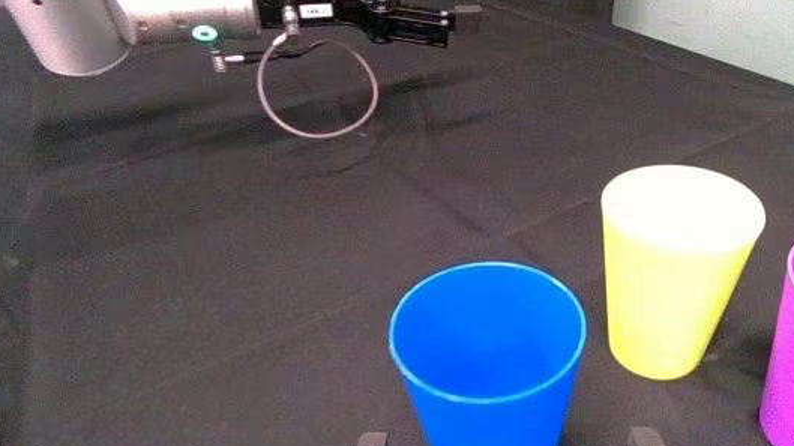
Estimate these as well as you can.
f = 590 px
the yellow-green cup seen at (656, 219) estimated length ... 4 inches.
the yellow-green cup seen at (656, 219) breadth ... 2 inches.
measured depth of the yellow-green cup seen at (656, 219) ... 10 inches.
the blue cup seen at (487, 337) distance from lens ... 9 inches.
